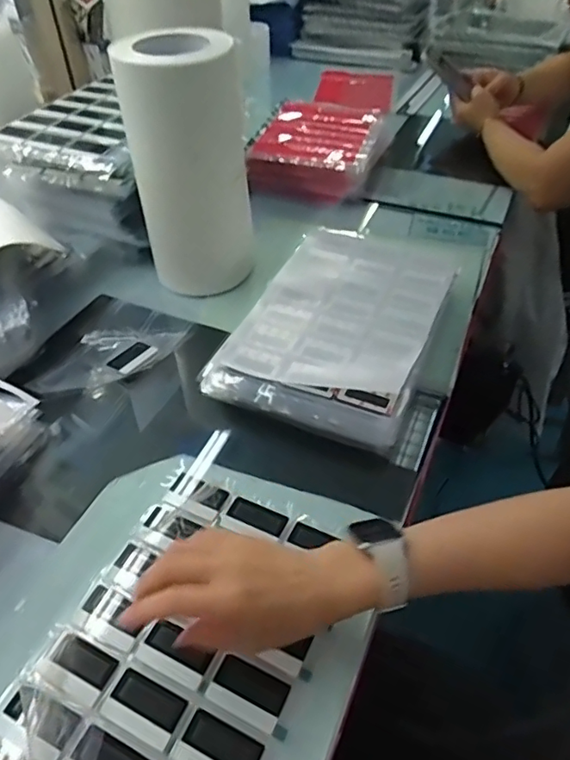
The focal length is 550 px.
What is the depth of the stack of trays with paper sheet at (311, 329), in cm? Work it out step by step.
Edge pixels: (359, 234), (293, 425)
Actual size ≈ 23.3 cm
Apparent size = √((359 − 293)² + (425 − 234)²) = 202 px
Distance from the camera = focal length × actual size ÷ apparent size = 550 × 23.3 ÷ 202 = 63.4 cm
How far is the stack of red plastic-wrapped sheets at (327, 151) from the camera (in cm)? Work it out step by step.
Edge pixels: (247, 148), (386, 148)
Actual size ≈ 23.6 cm
Apparent size = 386 − 247 = 139 px
Distance from the camera = focal length × actual size ÷ apparent size = 550 × 23.6 ÷ 139 = 93.4 cm
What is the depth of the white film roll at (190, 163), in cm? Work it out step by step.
Edge pixels: (167, 29), (221, 294)
Actual size ≈ 32.2 cm
Apparent size = √((221 − 167)² + (294 − 29)²) = 270 px
Distance from the camera = focal length × actual size ÷ apparent size = 550 × 32.2 ÷ 270 = 65.6 cm
